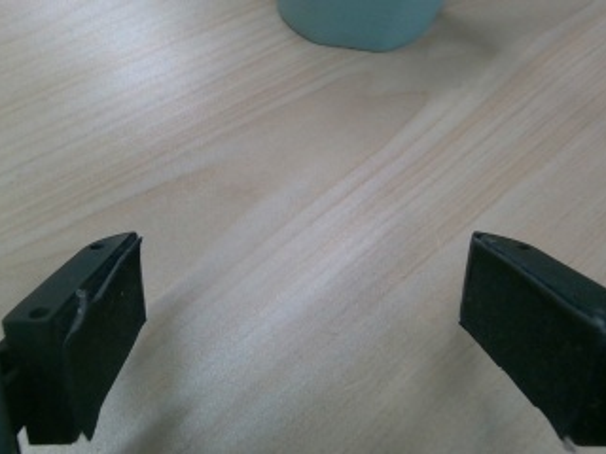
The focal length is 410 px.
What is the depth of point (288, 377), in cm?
10.9
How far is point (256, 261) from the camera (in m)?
0.12
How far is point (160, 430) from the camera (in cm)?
10.2
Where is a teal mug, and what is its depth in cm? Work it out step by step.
Location: (374, 25)
Edge pixels: (290, 25), (428, 25)
Apparent span = 428 - 290 = 138 px
Actual span ≈ 5.7 cm
Distance from the camera = focal length × actual span / apparent span = 410 × 5.7 / 138 = 16.9 cm
